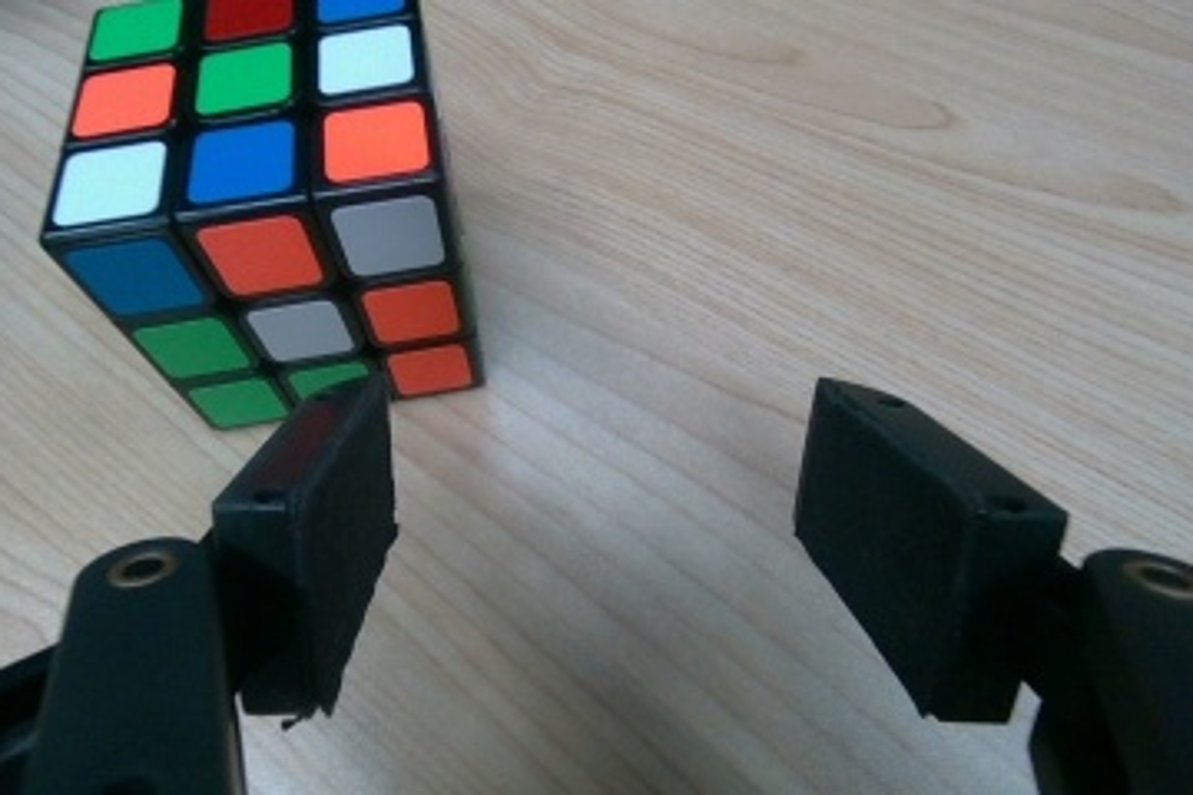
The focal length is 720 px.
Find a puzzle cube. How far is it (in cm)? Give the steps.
Location: (250, 233)
Endpoints: (40, 239), (446, 171)
Size in pixels = √((446 - 40)² + (239 - 171)²) = 412 px
Physical size ≈ 5.5 cm
Distance from the camera = focal length × physical size / size in pixels = 720 × 5.5 / 412 = 9.6 cm
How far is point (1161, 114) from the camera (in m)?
0.171
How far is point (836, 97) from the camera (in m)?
0.181
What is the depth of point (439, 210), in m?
0.101
